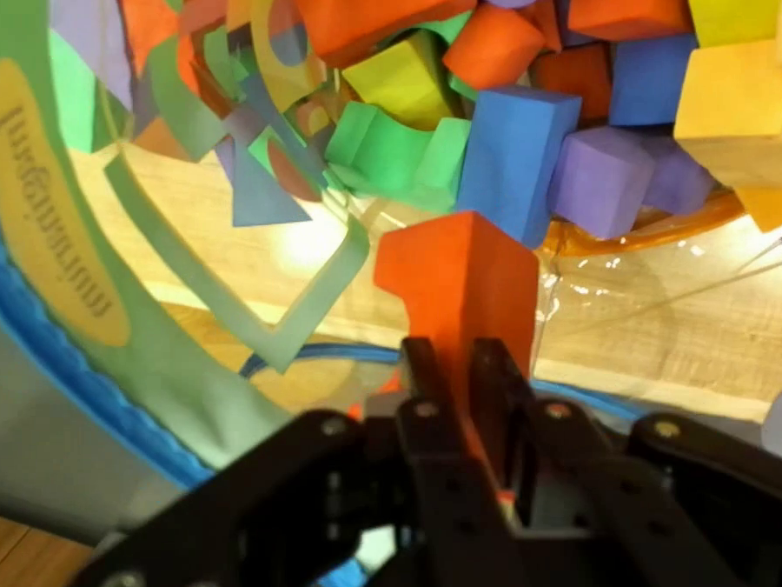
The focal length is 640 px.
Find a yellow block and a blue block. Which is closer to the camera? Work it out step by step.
Yellow block: at (394, 79), depth ≈ 32.7 cm
Blue block: at (652, 59), depth ≈ 27.9 cm
Compare the depths: 27.9 < 32.7
Closer to the camera: blue block
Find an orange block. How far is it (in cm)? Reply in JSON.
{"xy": [498, 44], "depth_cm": 28.9}
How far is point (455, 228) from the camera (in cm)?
18.1
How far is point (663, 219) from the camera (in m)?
0.334
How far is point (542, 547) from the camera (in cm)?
9.3
